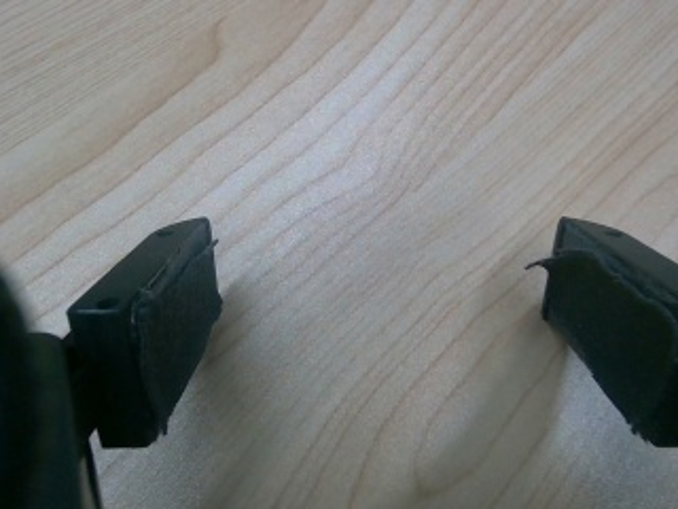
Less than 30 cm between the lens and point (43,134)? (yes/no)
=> yes
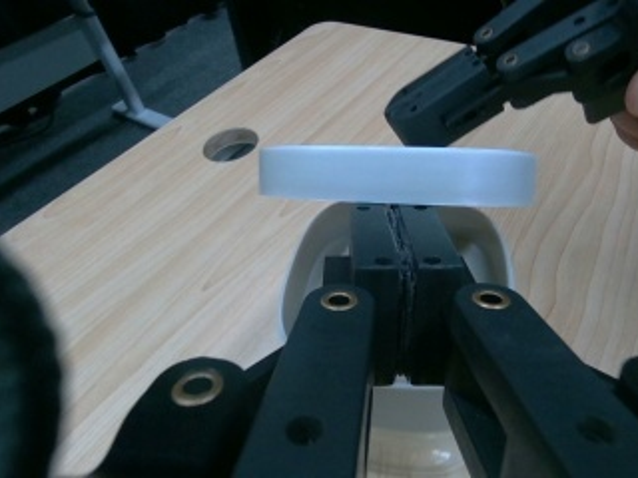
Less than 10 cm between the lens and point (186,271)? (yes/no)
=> no
